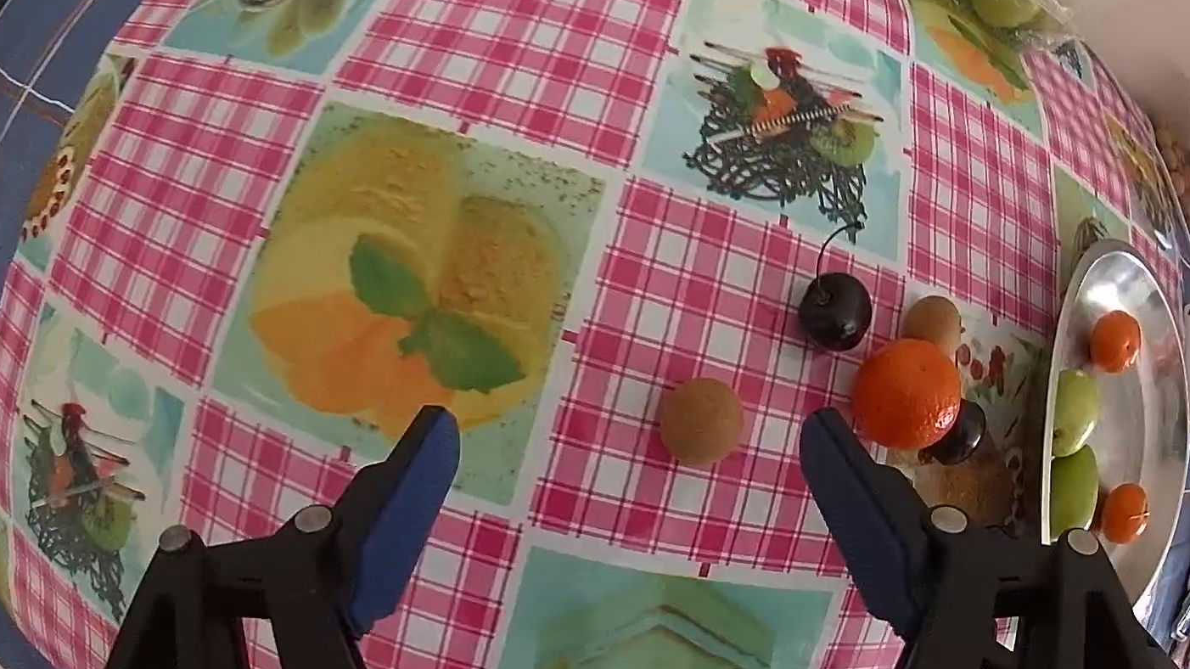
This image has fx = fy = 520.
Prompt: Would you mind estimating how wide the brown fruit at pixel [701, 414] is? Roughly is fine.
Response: The brown fruit at pixel [701, 414]: about 26 millimetres.

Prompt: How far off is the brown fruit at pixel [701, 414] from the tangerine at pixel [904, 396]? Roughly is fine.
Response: Around 71 millimetres, point to point.

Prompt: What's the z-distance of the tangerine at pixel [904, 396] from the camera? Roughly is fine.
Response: Roughly 153 millimetres.

